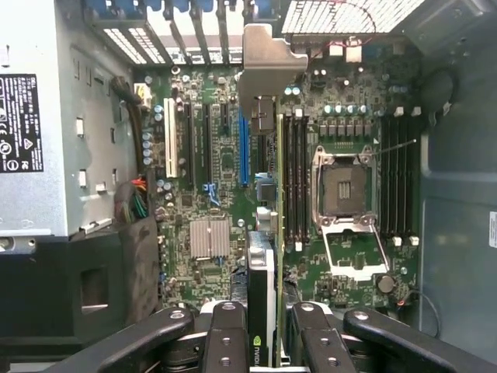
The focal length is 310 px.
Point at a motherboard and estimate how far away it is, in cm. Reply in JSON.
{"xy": [345, 112], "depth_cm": 34.9}
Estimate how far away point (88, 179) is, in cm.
23.8
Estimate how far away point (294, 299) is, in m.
0.123
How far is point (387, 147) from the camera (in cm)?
35.3
